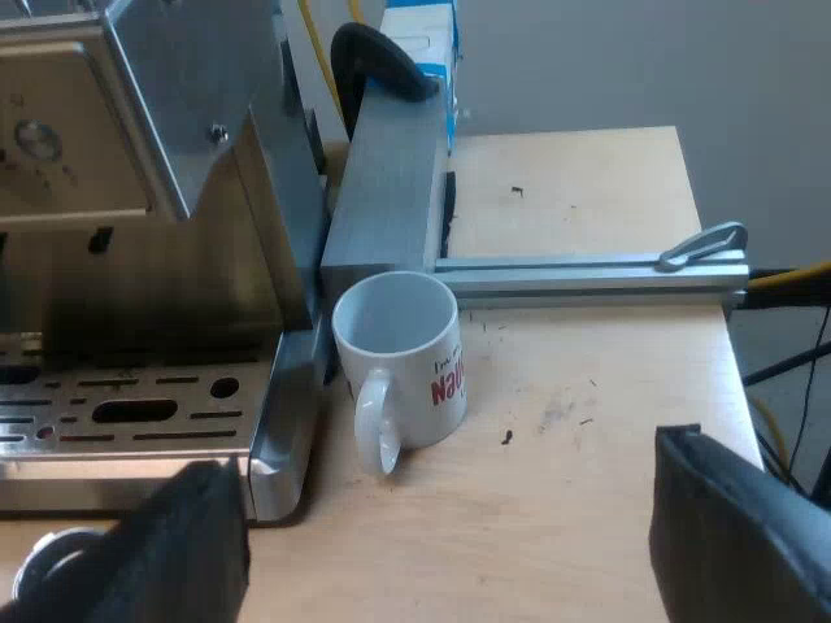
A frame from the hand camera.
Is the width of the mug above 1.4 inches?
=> Yes
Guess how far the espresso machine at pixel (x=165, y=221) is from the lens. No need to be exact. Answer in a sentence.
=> I'd say 15 inches.
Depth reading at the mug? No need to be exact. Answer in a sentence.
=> The mug sits about 22 inches away.
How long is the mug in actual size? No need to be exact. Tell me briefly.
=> Around 5 inches, longest side.
